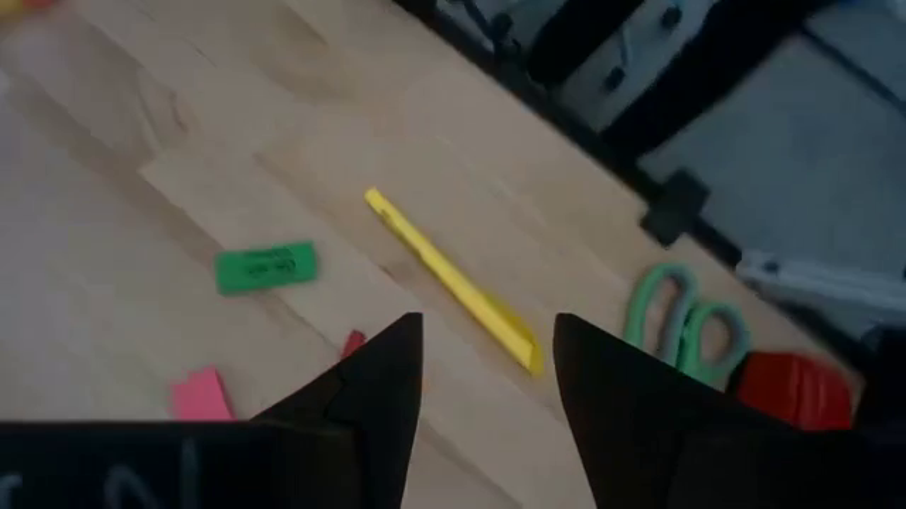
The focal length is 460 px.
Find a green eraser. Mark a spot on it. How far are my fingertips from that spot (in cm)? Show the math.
Where the fingertips would meet: at (498, 338), depth ≈ 11.0 cm
Green eraser: at (252, 269), depth ≈ 23.2 cm
Forward = object depth - fingertip depth = 23.2 - 11.0 = 12.2 cm
Right of the fingertips ≈ -11.3 cm
Down from the fingertips ≈ -1.4 cm
Straight-line distance = sqrt(forward^2 + right^2 + down^2) = sqrt(12.2^2 + (-11.3)^2 + (-1.4)^2) = 16.7 cm
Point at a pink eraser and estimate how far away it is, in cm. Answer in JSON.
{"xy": [200, 398], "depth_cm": 20.8}
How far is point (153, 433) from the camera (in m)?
0.035
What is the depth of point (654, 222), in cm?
29.5
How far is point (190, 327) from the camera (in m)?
0.222
